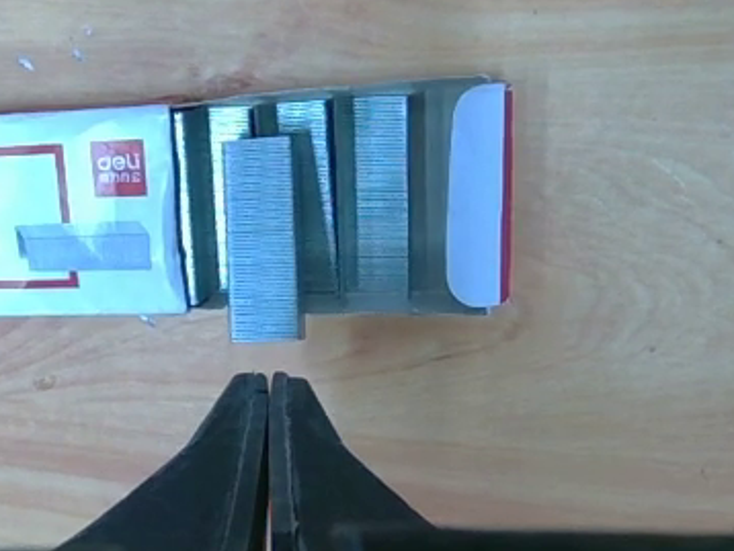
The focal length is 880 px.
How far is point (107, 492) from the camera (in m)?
0.190
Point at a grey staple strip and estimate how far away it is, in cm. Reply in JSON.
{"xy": [255, 158], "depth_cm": 14.6}
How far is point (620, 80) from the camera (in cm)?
14.9
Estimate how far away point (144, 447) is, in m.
0.185
